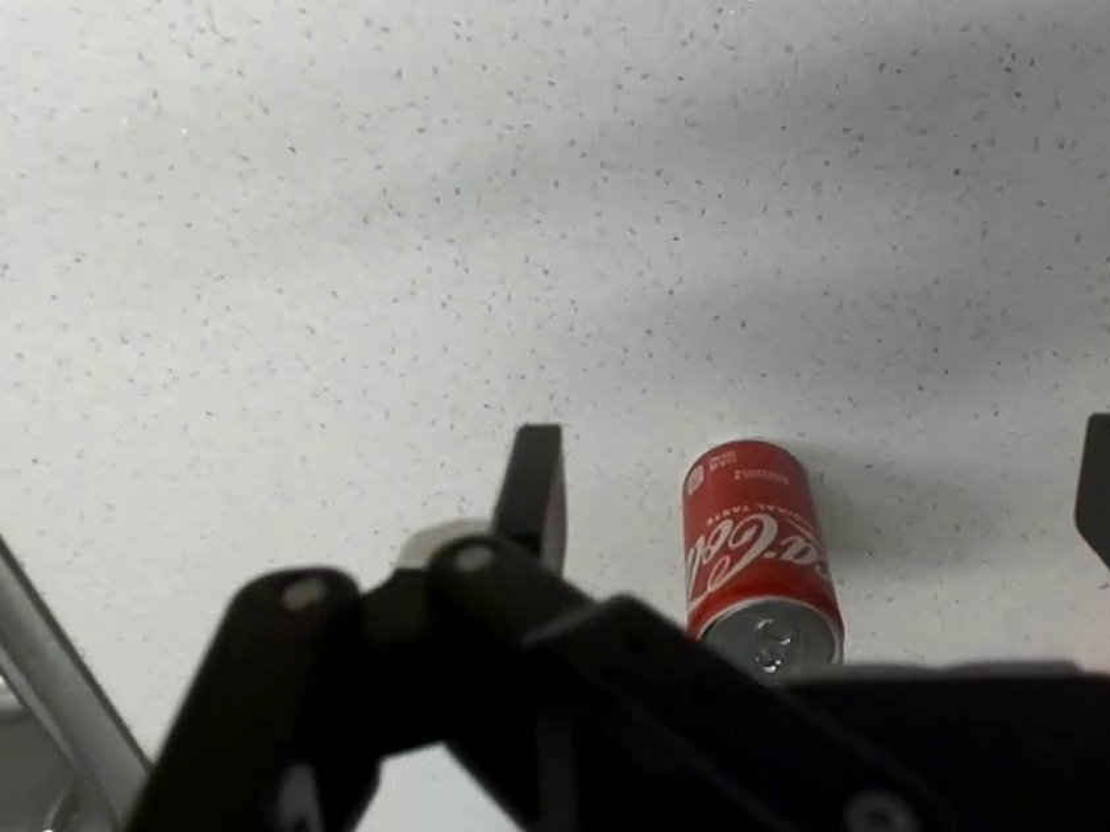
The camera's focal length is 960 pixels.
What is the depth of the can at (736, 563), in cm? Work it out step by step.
True size ≈ 5.4 cm
Edges: (686, 576), (823, 543)
Size in pixels = √((823 - 686)² + (576 - 543)²) = 141 px
Distance = focal length · true size / size in pixels = 960 · 5.4 / 141 = 36.8 cm
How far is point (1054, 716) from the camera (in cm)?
8.8
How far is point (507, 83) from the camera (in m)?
0.36
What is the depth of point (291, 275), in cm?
39.2
